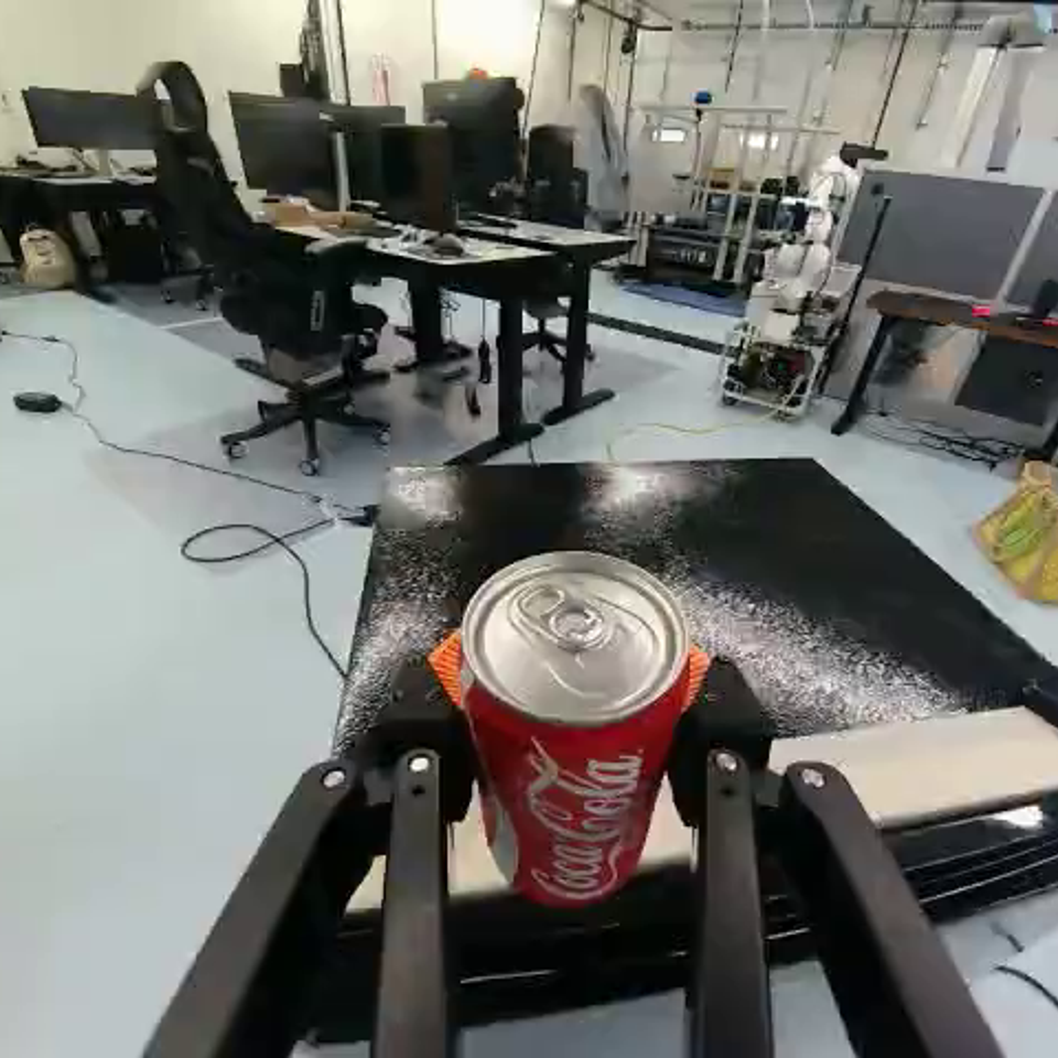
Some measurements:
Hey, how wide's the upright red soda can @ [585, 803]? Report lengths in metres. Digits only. 0.051
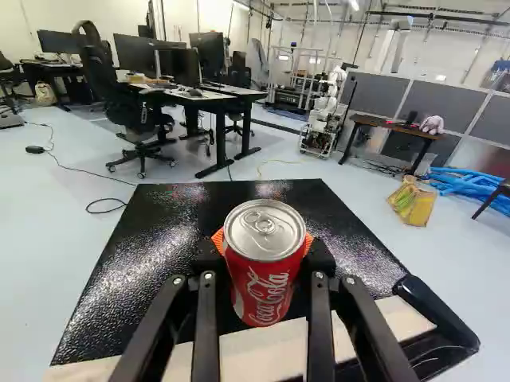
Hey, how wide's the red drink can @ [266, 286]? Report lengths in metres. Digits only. 0.050
